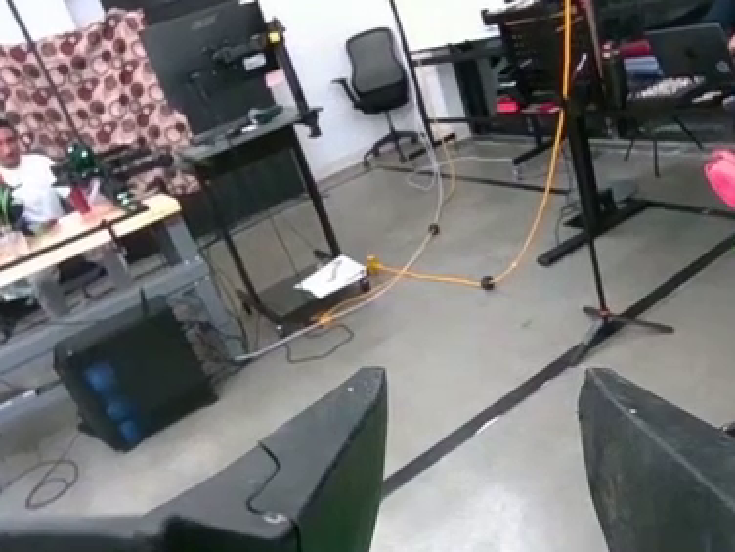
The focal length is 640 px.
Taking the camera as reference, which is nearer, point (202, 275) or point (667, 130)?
point (202, 275)

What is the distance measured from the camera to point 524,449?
1.91 meters

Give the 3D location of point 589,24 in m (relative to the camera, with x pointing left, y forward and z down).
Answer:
(-0.753, 2.099, -0.848)

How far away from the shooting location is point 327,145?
555.7 cm

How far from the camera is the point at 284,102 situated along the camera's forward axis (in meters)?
3.02

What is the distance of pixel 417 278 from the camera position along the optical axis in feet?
10.77

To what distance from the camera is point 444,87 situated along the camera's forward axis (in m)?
5.14

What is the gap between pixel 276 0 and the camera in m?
5.13

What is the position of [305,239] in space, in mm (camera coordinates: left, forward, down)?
(386, 4162, -231)

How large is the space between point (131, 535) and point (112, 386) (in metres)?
2.77

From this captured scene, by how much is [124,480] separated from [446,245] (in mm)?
1999

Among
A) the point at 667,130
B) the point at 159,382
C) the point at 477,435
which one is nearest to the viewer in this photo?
the point at 477,435

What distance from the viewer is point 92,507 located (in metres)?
2.38

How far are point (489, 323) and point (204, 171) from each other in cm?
149.1

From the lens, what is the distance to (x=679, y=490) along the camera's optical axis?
0.07 m

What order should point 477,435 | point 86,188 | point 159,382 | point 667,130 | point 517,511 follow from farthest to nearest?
point 667,130 > point 86,188 > point 159,382 > point 477,435 > point 517,511

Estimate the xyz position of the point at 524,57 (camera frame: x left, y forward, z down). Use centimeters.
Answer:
(-60.8, 240.5, -83.5)

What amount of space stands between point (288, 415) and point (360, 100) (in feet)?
12.03

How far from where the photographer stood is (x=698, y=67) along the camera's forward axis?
2111 millimetres

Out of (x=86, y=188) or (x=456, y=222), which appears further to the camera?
(x=456, y=222)

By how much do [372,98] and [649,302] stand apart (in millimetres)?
3672

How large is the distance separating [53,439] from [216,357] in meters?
0.80

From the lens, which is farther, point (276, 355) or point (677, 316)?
point (276, 355)
